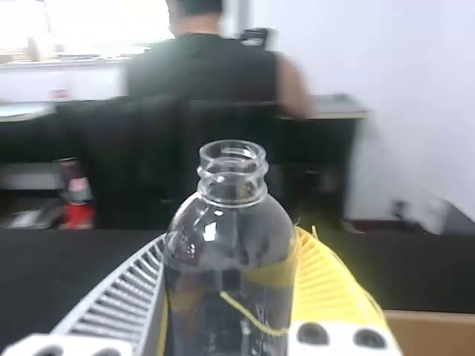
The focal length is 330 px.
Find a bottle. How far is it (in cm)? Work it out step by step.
Position in the image: (230, 248)
Edges: (164, 248), (296, 248)
Apparent size = 296 - 164 = 132 px
Actual size: about 4.3 cm
Distance = focal length * actual size / apparent size = 330 * 4.3 / 132 = 10.8 cm
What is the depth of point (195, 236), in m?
0.105
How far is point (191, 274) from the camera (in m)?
0.104
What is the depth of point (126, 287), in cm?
9.4
